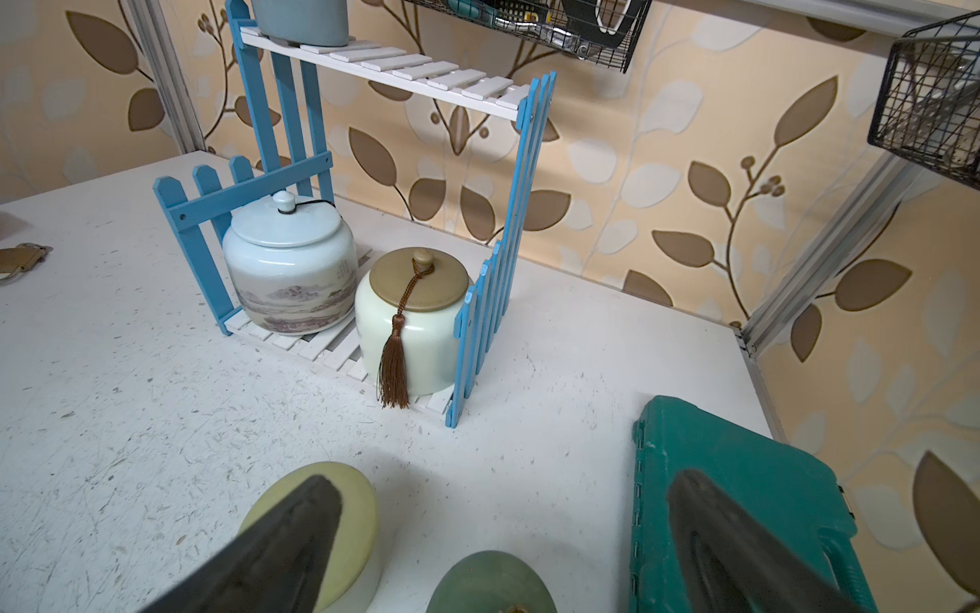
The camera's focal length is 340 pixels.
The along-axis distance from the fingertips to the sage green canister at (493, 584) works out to 5.0 cm.
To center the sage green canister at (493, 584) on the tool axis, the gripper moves 0.4 cm to the left and 14.5 cm down.
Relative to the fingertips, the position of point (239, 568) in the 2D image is lower.
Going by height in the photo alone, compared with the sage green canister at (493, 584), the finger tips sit higher.
